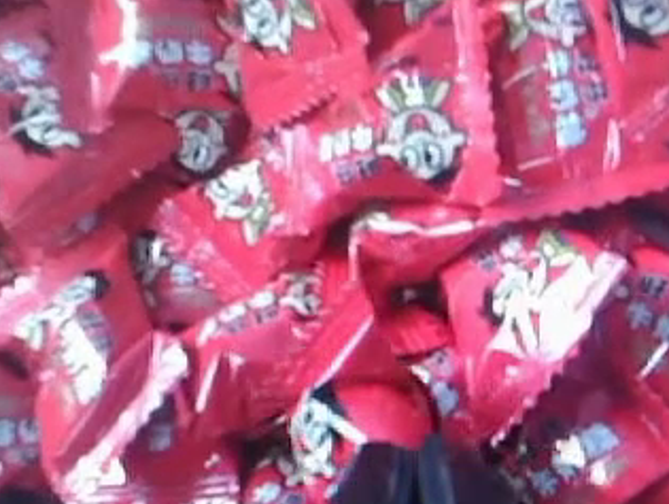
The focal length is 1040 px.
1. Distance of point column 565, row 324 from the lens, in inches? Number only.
5.3
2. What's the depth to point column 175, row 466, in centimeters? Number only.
16.2
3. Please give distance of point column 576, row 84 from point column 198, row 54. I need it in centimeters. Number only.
6.4
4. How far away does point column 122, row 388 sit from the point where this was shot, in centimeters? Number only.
16.0
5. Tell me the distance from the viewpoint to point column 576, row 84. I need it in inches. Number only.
5.8
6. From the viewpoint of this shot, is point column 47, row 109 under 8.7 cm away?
No.
